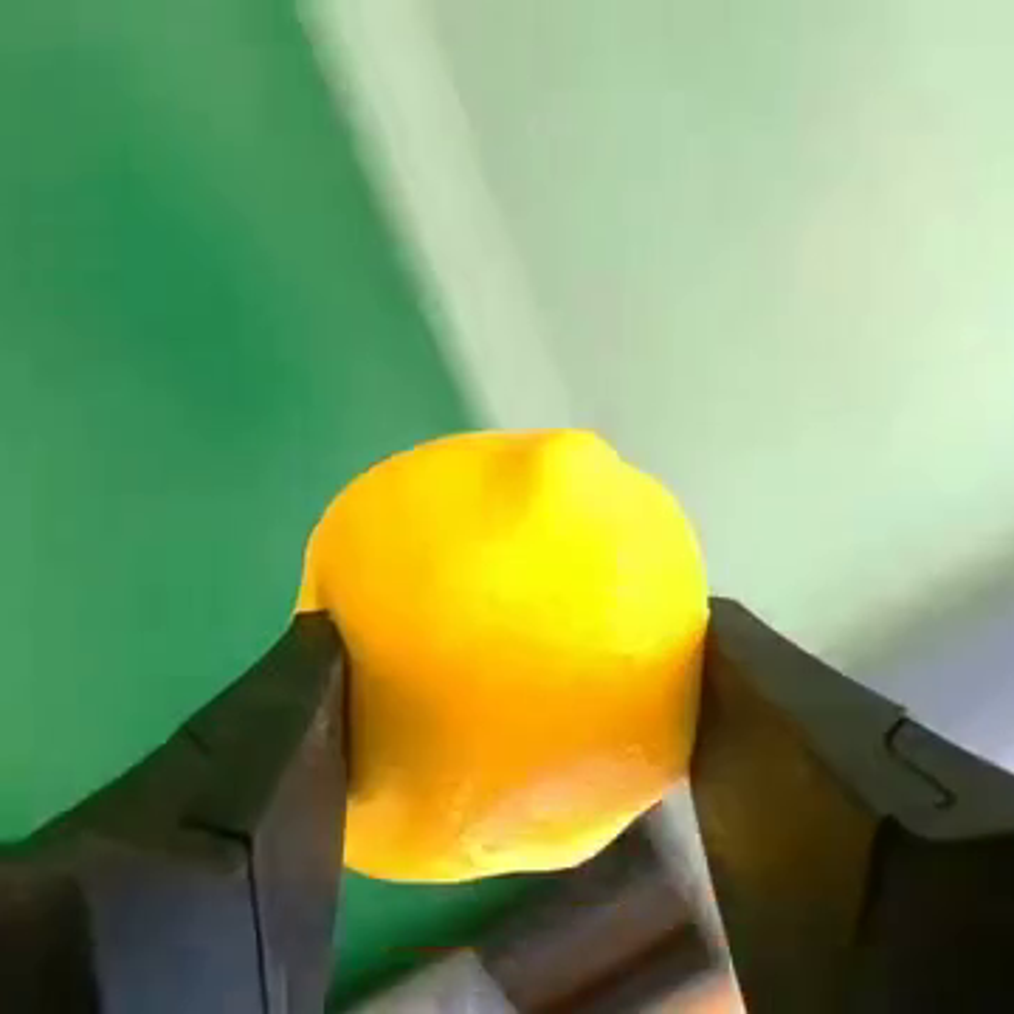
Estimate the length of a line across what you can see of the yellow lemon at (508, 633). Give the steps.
Real size ≈ 4.8 cm
Edges: (476, 435), (548, 868)
Size in pixels = √((548 − 476)² + (868 − 435)²) = 439 px
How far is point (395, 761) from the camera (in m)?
0.092
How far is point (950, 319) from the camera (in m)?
0.231
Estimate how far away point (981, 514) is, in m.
0.259
